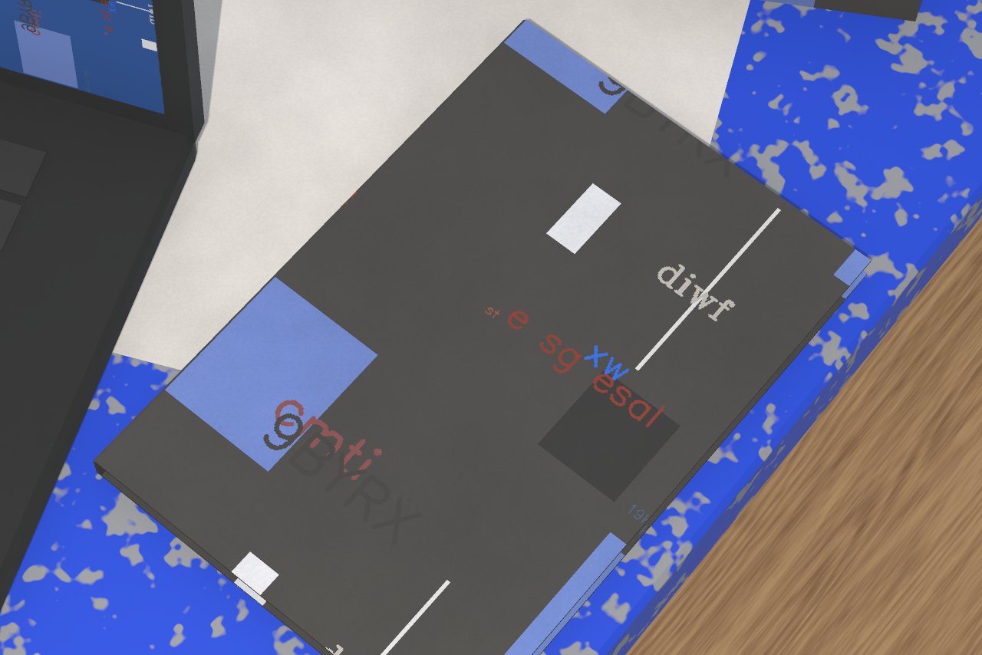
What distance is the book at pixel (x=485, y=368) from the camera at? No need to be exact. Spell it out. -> Seventy-four centimetres
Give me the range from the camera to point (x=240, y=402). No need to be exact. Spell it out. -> Seventy-three centimetres
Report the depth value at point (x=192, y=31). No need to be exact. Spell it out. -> Seventy-four centimetres
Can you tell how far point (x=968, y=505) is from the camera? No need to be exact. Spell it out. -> One hundred forty-nine centimetres
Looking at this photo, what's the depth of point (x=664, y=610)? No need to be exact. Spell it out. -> One hundred forty-six centimetres
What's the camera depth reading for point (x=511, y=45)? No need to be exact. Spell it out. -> Seventy-nine centimetres
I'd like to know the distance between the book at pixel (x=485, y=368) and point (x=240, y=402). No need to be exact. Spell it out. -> Seven centimetres
